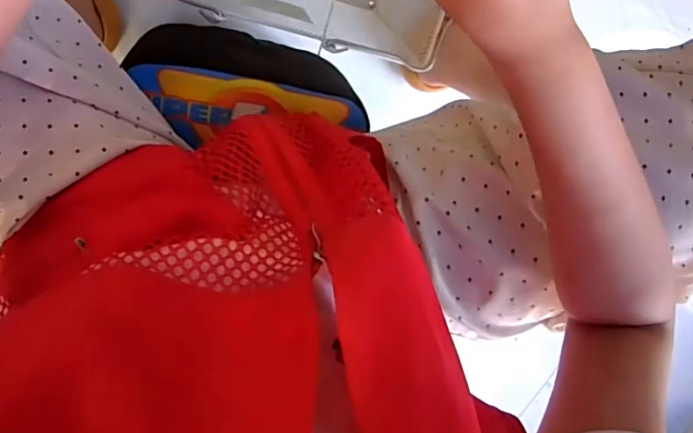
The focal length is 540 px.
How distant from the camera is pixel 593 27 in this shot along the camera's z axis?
77.1 centimetres

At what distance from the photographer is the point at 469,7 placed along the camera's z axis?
0.752 ft

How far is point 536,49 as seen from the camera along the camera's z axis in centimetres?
23.7

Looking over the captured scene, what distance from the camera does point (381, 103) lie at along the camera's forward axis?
663mm

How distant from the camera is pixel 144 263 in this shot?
0.273 metres

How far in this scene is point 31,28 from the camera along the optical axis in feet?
1.107

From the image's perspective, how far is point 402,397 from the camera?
209 millimetres

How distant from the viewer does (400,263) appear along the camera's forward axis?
0.245 metres

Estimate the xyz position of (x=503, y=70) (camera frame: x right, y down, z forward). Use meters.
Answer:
(0.079, -0.066, 0.249)

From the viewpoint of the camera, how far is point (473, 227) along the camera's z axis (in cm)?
39.5
